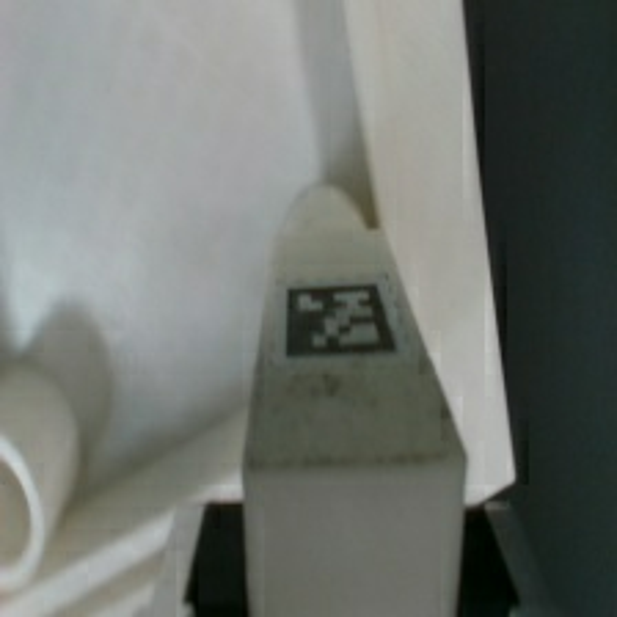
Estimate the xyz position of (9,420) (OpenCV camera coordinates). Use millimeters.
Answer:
(-96, 21, 138)

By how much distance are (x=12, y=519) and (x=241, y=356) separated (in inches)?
3.20

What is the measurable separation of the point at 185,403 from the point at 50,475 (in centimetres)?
4.4

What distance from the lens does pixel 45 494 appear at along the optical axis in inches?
5.50

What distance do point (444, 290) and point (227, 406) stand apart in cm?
7.9

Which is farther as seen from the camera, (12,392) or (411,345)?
(12,392)

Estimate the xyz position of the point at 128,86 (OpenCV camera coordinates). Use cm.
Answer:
(-5.8, -3.8, 13.6)

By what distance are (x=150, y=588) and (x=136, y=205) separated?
70 millimetres

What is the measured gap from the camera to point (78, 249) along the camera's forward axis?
5.76 inches

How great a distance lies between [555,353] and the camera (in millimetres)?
158

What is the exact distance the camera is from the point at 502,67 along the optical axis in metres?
0.14

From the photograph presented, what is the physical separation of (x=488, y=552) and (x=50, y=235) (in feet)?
0.46

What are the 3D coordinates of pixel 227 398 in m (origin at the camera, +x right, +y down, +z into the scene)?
(-0.031, 0.019, 0.155)

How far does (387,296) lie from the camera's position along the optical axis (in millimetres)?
84

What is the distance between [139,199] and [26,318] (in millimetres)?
48

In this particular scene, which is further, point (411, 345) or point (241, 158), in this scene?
point (241, 158)

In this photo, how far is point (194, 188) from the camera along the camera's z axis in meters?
0.14

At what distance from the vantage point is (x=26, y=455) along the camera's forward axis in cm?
13.6

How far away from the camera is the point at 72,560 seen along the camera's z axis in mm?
142

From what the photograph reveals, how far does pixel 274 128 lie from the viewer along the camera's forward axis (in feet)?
0.45

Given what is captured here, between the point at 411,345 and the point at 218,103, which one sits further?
the point at 218,103
